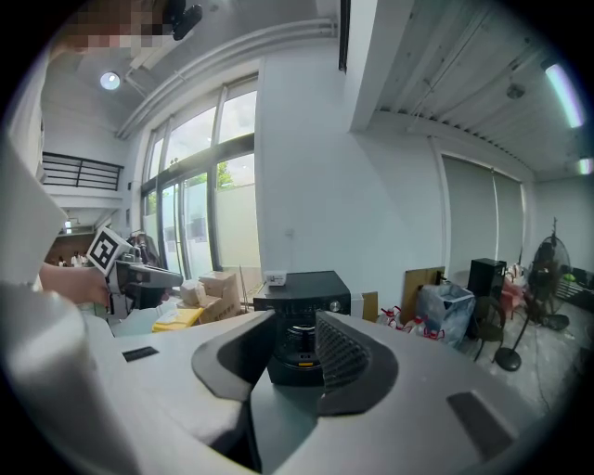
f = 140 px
more remote of the spot at (186, 154) and the spot at (266, 149): the spot at (186, 154)
the spot at (193, 261) distance from viewpoint: 2.3m
farther one between the spot at (208, 165) and the spot at (265, 201): the spot at (208, 165)
camera depth of the spot at (172, 199): 2.3m
camera-to-spot at (246, 129) distance: 1.9m
measured distance the spot at (172, 199) to the spot at (246, 129): 2.0m
Euclidean the spot at (208, 165)–the spot at (193, 261): 1.8m
